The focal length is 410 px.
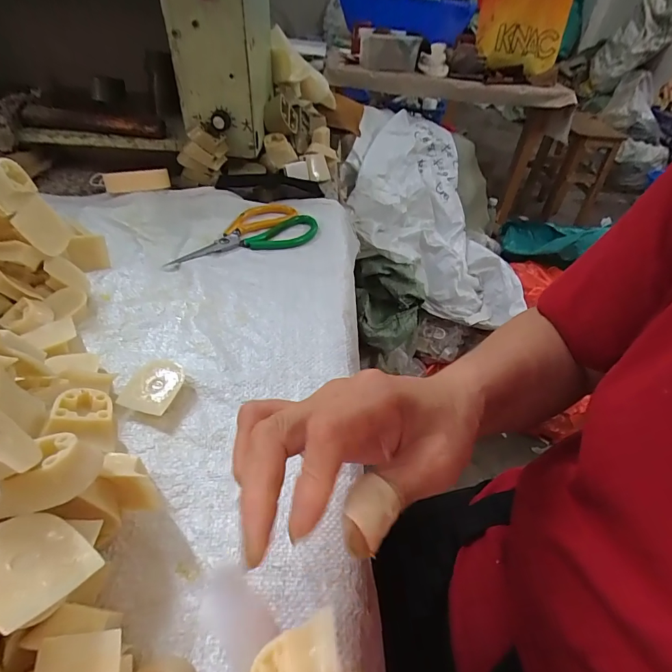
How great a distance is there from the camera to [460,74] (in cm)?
142.4

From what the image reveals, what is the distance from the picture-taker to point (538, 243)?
1.30 m

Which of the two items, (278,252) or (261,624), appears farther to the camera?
(278,252)

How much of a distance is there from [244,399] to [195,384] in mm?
44

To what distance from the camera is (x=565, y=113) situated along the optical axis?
56.11 inches

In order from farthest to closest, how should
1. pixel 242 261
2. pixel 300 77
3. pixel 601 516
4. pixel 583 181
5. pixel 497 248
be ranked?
pixel 583 181, pixel 497 248, pixel 300 77, pixel 242 261, pixel 601 516

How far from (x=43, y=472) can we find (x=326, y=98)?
81.8 centimetres

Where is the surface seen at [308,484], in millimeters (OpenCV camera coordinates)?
(-10, 54, 150)

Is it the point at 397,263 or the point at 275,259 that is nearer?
the point at 275,259

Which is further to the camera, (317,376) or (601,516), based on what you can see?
(317,376)

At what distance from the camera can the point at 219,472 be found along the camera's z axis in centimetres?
28.3

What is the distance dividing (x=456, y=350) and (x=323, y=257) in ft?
2.68

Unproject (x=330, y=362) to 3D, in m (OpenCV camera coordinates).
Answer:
(-0.005, 0.024, 0.370)

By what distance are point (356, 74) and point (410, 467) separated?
158.4 cm

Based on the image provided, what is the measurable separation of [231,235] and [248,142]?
190mm

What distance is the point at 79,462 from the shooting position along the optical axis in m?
0.20

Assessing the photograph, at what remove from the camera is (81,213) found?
20.03 inches

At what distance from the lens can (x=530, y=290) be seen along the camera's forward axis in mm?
1166

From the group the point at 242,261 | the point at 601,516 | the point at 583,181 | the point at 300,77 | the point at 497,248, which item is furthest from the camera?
the point at 583,181

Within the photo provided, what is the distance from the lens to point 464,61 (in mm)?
1463

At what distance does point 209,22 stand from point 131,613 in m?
0.58

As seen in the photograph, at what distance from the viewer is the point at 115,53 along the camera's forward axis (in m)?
0.64

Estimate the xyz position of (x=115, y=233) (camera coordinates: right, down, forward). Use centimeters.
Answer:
(-26.5, -12.3, 49.1)
